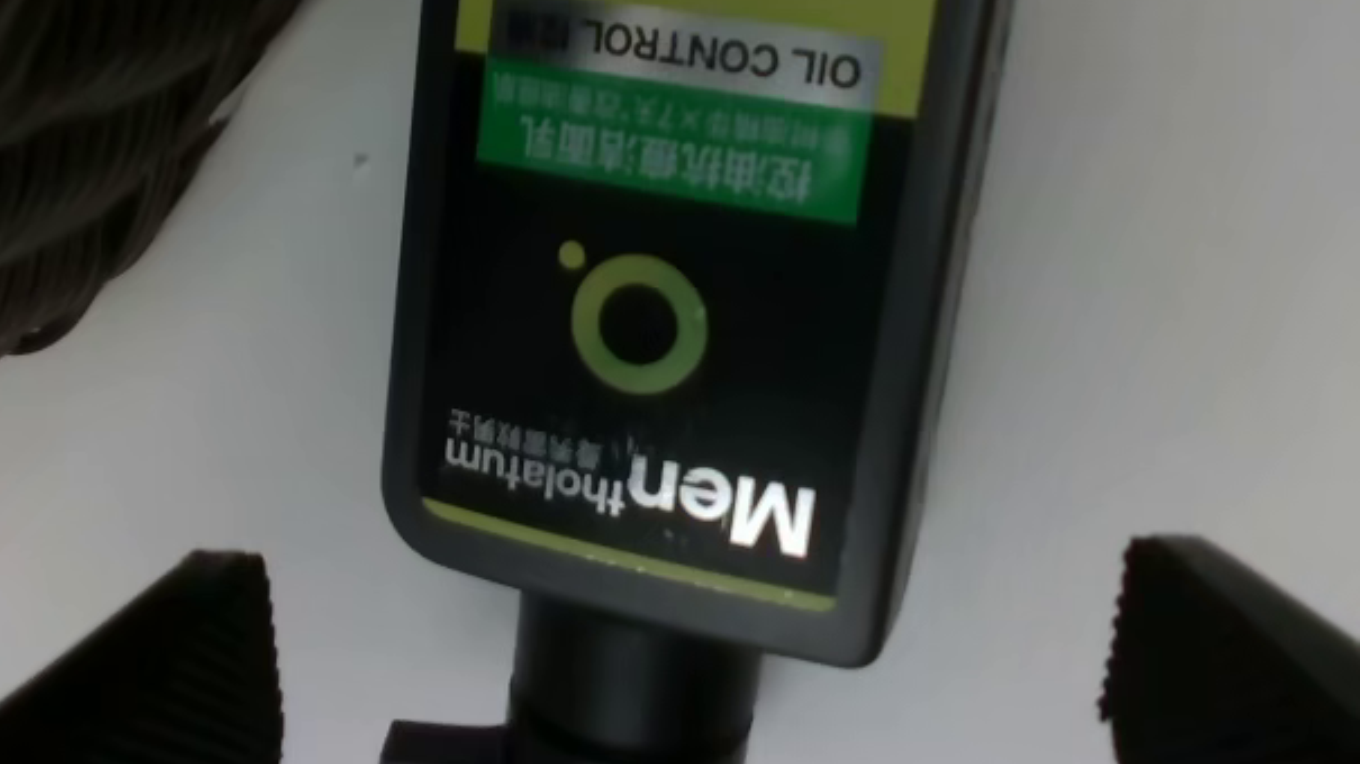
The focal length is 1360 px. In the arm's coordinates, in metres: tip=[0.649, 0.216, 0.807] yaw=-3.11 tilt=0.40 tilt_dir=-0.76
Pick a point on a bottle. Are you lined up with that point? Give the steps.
Bottle: at (709, 165)
Where the gripper would land: (752, 504)
Error right in the picture: about -0.004 m
Error up in the picture: about 0.037 m
Picture right, in the arm's axes = (cos(yaw), sin(yaw)) = (cos(-3.11), sin(-3.11)) = (-1.000, -0.032)
Picture up, in the arm's axes = (-sin(yaw), cos(yaw)) = (0.032, -1.000)
Move = error right * picture right + error up * picture up = -0.004 * (-1.000, -0.032) + 0.037 * (0.032, -1.000) = (0.005, -0.037) m
Target = tip + move = (0.649, 0.216) + (0.005, -0.037) = (0.654, 0.179) m
Length of the move = sqrt(0.005^2 + (-0.037)^2) = 0.037 m
Lined up (within 0.02 m)? 0.037 >= 0.02, so no
